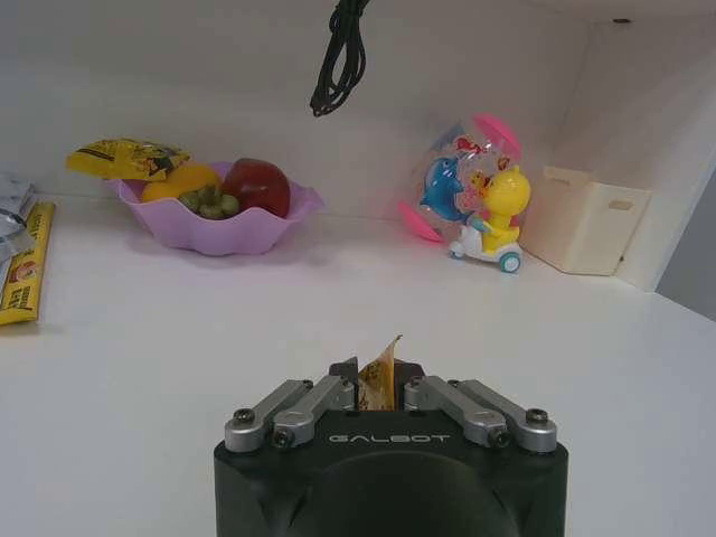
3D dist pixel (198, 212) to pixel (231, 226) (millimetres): 44
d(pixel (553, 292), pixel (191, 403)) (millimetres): 411
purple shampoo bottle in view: nope
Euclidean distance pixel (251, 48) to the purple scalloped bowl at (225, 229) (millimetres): 253
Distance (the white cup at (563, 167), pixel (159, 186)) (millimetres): white cup not visible
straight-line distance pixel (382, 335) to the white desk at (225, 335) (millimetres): 118
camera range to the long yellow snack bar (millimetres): 314
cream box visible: yep
